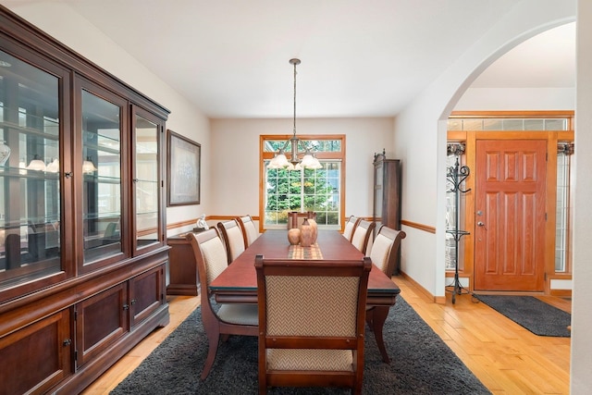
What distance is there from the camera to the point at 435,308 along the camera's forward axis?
10.1ft

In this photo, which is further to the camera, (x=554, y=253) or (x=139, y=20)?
(x=554, y=253)

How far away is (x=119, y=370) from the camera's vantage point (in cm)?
194

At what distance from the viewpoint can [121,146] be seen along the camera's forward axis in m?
2.09

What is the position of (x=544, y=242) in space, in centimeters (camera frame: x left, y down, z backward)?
(-313, 57, -351)

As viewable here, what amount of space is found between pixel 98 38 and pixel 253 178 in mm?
3009

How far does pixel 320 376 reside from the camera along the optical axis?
1282mm

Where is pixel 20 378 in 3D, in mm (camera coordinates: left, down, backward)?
(1333, 878, -1352)

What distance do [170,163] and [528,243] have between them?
4676mm

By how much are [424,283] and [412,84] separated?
249 cm

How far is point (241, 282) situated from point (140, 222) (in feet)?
4.37

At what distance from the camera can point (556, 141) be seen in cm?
347

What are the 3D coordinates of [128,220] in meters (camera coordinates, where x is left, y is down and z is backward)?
(1.28, 0.18, -2.13)

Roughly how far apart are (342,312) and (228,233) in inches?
59.1

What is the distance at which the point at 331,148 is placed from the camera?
502 cm

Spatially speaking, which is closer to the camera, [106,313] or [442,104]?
[106,313]

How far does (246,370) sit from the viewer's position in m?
1.92

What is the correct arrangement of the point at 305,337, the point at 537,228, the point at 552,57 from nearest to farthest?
the point at 305,337, the point at 552,57, the point at 537,228

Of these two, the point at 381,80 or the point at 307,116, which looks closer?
the point at 381,80

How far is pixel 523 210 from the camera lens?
353 cm

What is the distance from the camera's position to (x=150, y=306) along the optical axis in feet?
7.95

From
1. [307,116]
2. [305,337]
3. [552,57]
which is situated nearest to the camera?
[305,337]

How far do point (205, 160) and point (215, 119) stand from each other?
2.63 ft
